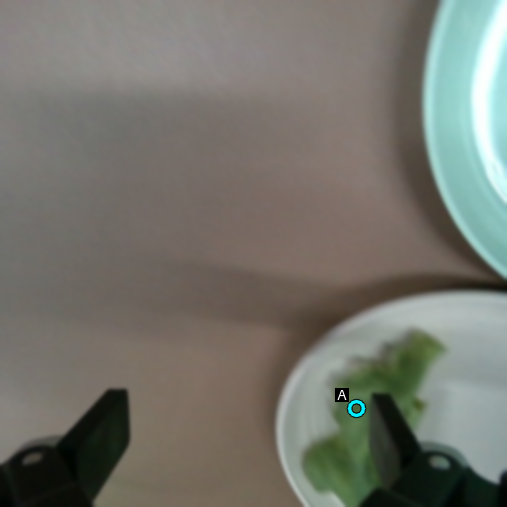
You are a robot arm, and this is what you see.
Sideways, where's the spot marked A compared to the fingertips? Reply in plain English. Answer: It's 5 cm right.
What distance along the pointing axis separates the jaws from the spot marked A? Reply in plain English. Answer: The spot marked A: 5 cm.
